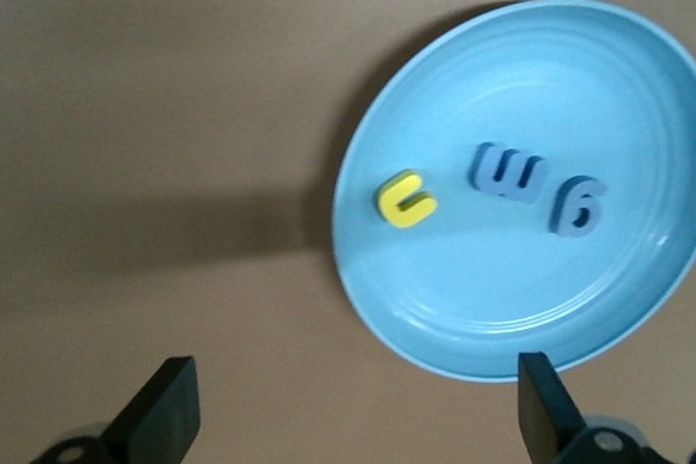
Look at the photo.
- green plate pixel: not in view
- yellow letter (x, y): (404,198)
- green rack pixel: green rack not found
